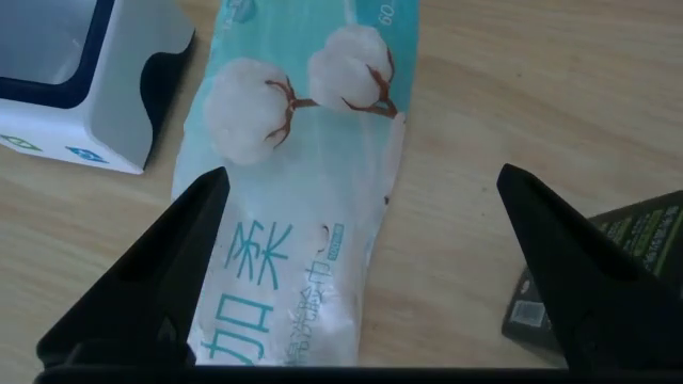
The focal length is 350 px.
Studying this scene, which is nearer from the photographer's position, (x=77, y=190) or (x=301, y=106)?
(x=301, y=106)

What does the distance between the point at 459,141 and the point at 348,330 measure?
143 millimetres

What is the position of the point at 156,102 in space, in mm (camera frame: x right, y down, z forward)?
(-120, -60, 225)

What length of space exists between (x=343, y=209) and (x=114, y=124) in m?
0.142

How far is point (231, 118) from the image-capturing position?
0.165 metres

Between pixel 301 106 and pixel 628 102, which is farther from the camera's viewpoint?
pixel 628 102

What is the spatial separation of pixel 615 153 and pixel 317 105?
195mm

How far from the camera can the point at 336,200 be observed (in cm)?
15.3

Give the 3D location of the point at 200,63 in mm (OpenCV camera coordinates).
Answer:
(-105, -98, 258)

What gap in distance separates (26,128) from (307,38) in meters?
0.163

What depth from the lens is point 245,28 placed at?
0.185m

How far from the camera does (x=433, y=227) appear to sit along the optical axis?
21.7 cm

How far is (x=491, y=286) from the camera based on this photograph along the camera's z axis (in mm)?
206

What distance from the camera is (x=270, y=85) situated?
0.170 m

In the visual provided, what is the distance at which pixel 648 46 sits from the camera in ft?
0.773

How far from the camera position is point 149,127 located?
223mm

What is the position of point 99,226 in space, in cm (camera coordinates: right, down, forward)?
(-16.2, 2.1, 23.2)

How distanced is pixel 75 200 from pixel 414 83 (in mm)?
248

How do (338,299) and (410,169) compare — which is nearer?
(338,299)

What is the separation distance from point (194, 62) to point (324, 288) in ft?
0.677

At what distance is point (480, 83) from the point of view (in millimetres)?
238
